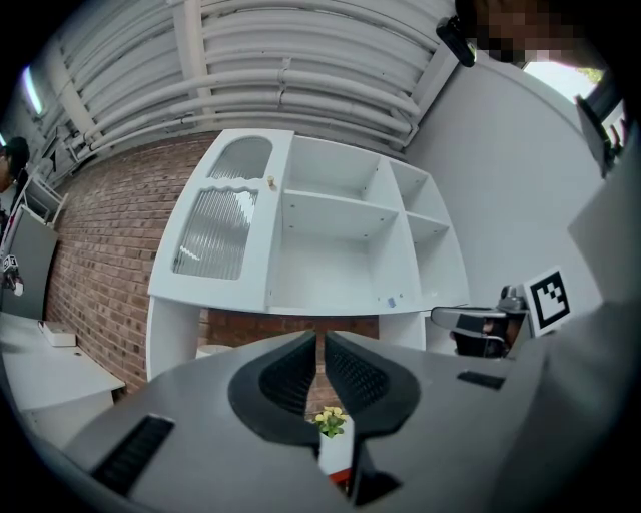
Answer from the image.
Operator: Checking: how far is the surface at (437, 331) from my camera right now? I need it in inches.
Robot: Roughly 20.8in.
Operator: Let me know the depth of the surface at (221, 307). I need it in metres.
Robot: Roughly 0.266m.
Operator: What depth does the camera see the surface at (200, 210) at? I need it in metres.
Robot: Roughly 0.334m.
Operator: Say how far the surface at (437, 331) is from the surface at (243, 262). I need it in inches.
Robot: Roughly 30.9in.
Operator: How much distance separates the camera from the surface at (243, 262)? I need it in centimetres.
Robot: Roughly 30.5cm.
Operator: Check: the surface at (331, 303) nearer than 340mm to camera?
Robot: No.
